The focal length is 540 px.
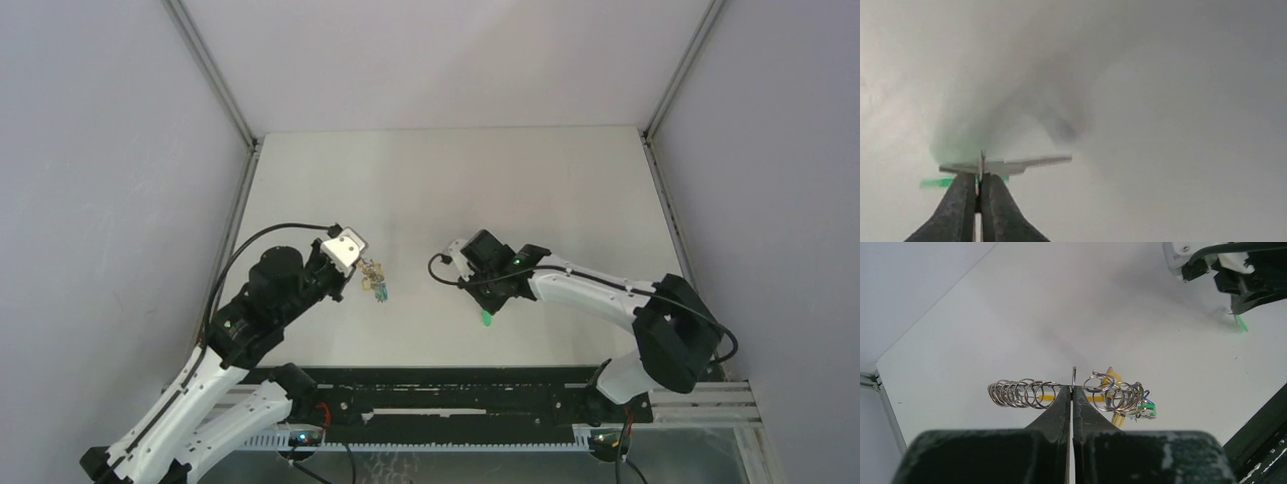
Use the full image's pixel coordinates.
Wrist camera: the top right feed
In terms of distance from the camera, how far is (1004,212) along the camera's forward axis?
0.109 m

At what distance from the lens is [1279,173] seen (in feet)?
0.720

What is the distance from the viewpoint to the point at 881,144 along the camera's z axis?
0.190 metres

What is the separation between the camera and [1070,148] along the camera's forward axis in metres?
0.202

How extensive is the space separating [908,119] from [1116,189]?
84 millimetres

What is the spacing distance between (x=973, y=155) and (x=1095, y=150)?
0.149ft

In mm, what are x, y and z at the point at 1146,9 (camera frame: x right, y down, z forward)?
(23, -37, 183)

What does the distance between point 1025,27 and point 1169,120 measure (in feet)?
0.209

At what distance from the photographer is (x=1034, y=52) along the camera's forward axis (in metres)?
0.183

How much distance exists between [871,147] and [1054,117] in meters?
0.068

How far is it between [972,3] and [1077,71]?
0.044 m

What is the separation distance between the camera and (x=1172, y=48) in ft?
0.625

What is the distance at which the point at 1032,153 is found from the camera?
0.200 meters

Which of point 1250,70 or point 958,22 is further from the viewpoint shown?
point 1250,70

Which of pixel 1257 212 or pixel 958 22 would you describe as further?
pixel 1257 212

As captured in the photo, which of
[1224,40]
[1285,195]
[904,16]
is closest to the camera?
[904,16]

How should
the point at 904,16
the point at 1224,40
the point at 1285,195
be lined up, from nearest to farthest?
the point at 904,16, the point at 1224,40, the point at 1285,195

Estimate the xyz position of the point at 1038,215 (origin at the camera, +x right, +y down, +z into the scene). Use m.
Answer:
(-0.015, 0.037, 0.213)

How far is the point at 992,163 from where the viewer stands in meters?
0.200

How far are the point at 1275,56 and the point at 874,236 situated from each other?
16.5 cm

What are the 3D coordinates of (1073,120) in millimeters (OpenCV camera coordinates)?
(-1, 0, 197)

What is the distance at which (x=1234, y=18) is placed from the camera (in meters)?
0.189
